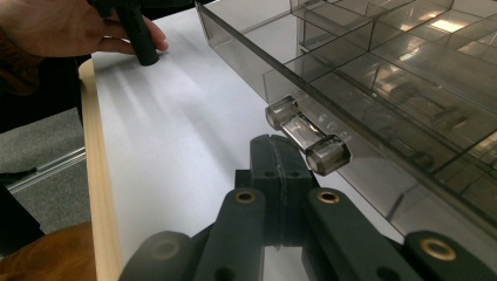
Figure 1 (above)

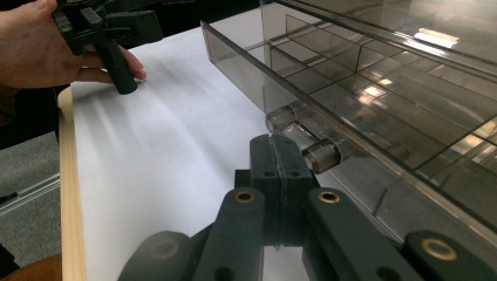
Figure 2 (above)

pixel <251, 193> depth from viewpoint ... 7.1 cm
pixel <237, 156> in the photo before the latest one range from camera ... 19.3 cm
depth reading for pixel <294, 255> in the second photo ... 15.3 cm
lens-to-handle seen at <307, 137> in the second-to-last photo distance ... 9.7 cm
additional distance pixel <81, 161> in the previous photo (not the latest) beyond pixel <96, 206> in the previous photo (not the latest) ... 99.8 cm
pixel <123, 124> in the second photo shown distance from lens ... 26.8 cm
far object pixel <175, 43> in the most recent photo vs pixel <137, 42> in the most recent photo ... Pixel <175, 43> in the most recent photo
